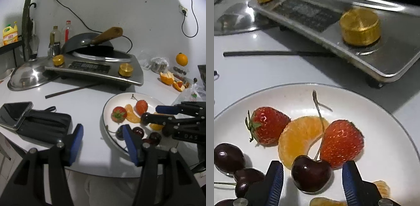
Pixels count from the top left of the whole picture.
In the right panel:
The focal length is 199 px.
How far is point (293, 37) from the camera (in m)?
0.341
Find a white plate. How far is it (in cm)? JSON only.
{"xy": [399, 128], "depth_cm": 15.1}
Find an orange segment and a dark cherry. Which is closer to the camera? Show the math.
Orange segment: at (301, 140), depth ≈ 16.2 cm
Dark cherry: at (311, 172), depth ≈ 13.1 cm
Compare the depths: 13.1 < 16.2
Closer: dark cherry
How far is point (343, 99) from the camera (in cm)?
18.4
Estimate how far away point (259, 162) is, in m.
0.165
